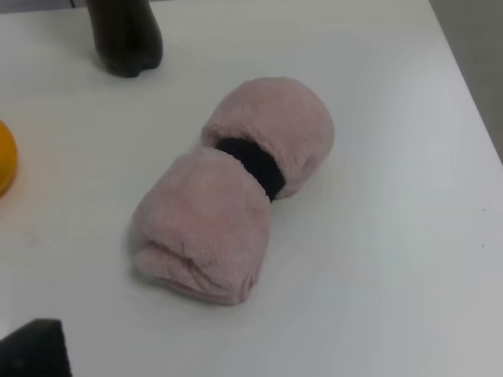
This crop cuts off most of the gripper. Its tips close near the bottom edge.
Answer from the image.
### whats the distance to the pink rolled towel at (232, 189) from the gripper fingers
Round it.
about 26 cm

